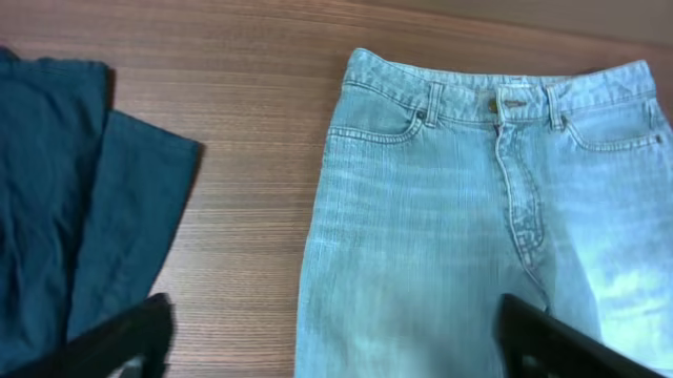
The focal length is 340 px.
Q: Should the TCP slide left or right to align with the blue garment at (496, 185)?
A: right
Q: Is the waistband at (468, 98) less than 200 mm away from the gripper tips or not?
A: no
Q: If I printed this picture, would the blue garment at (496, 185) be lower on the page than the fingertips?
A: no
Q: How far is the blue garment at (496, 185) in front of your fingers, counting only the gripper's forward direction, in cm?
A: 25.4 cm
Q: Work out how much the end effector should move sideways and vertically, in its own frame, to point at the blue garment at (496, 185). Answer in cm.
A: 16.8 cm right; 8.1 cm down
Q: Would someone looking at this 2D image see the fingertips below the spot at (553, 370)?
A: no
